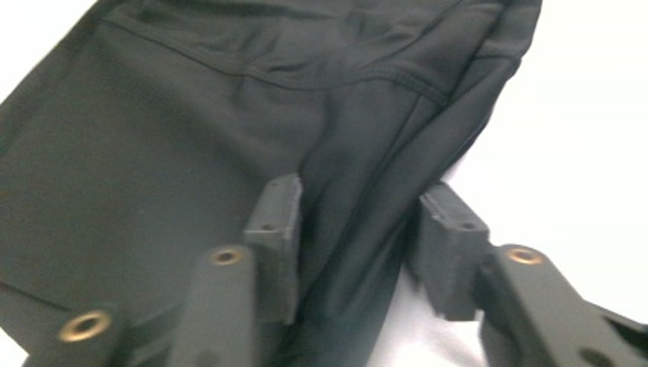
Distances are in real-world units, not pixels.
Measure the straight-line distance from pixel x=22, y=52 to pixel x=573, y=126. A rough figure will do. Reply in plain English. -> I'd say 30 cm.
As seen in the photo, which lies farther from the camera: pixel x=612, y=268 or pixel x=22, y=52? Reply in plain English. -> Pixel x=22, y=52 is more distant.
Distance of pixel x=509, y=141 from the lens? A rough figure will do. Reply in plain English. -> Close to 12 cm.
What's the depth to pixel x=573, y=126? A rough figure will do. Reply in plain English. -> Pixel x=573, y=126 sits about 13 cm away.
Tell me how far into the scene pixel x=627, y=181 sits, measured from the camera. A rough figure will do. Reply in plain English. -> Maybe 12 cm.
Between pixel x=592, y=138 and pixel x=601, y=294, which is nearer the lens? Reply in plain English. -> That would be pixel x=601, y=294.
